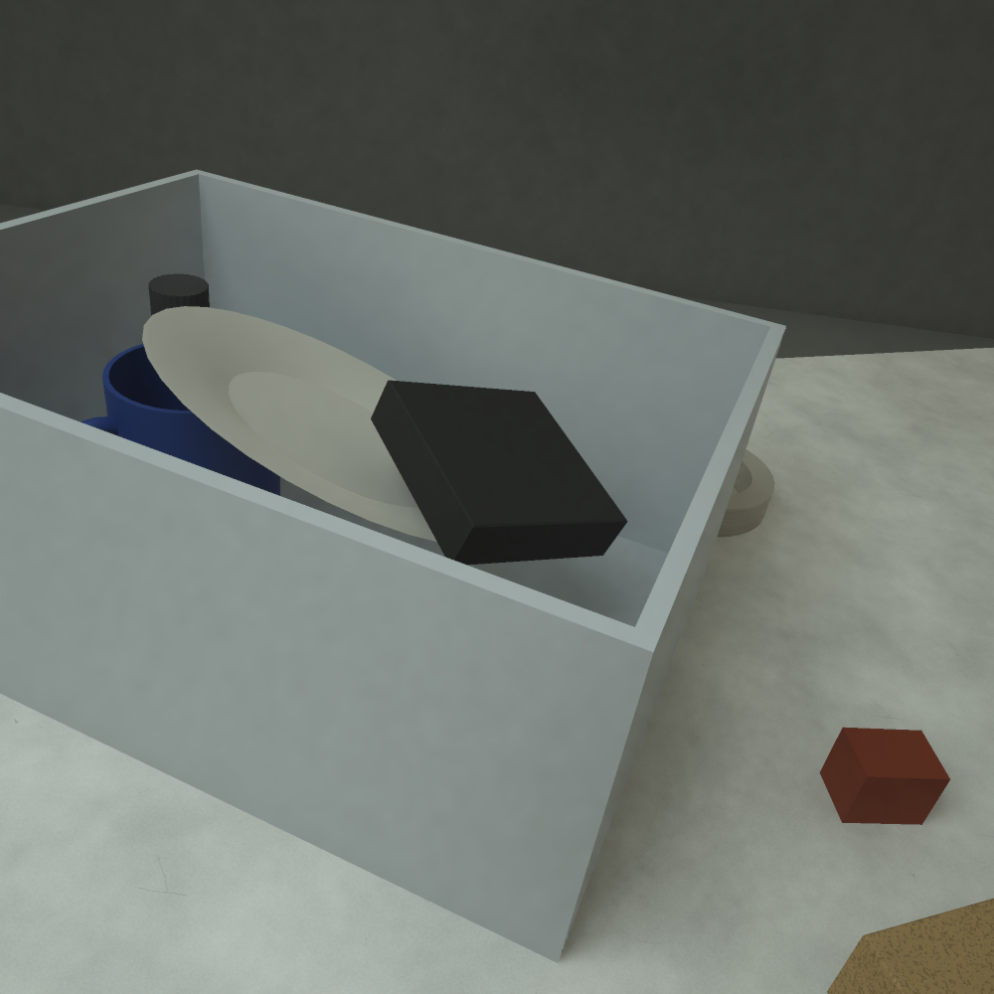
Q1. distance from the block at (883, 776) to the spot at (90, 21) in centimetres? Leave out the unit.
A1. 282.8

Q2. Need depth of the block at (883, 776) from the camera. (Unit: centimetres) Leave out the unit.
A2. 41.2

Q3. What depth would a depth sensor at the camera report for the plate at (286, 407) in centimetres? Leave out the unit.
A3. 45.1

